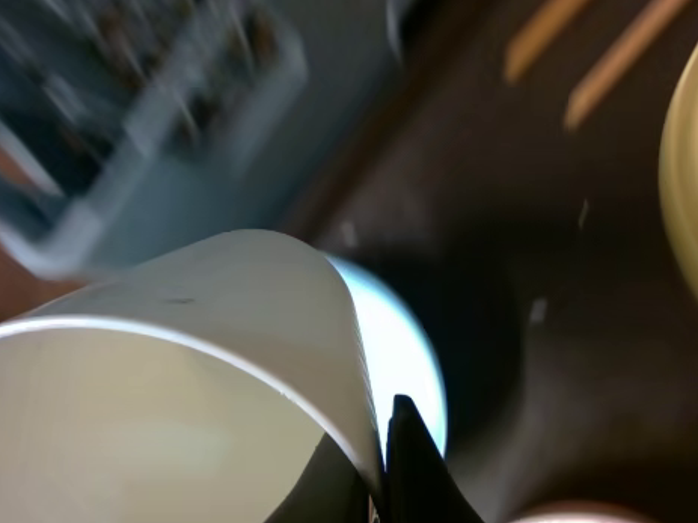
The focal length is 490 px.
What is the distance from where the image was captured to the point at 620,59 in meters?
0.20

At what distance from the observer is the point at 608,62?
202 millimetres

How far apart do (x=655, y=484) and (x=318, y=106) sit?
0.21 m

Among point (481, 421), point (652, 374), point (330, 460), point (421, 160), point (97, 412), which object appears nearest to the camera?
point (330, 460)

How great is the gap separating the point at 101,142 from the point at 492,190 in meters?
0.24

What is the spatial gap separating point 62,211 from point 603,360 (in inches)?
9.85

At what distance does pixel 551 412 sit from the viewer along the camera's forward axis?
19.9cm

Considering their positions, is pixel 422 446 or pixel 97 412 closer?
pixel 422 446

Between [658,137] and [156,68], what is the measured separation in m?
0.27

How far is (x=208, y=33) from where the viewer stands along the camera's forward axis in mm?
171

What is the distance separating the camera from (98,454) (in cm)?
9.9

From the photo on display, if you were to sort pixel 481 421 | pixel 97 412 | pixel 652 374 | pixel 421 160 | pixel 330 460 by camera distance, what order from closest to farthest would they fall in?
pixel 330 460
pixel 97 412
pixel 652 374
pixel 481 421
pixel 421 160

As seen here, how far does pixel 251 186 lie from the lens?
0.730ft

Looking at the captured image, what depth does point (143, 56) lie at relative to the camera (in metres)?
0.30

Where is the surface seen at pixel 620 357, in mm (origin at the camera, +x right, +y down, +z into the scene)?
(109, 39, 191)

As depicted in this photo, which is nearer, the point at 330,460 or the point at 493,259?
the point at 330,460

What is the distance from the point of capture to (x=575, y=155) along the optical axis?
8.11 inches

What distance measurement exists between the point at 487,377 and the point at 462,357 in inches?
0.54

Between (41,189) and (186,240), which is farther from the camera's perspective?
(41,189)

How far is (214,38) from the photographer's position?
0.17 m

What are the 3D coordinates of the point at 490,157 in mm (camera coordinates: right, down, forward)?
(65, -48, 221)

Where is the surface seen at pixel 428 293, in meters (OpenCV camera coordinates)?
(0.037, 0.015, 0.226)

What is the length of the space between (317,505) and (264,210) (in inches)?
7.58
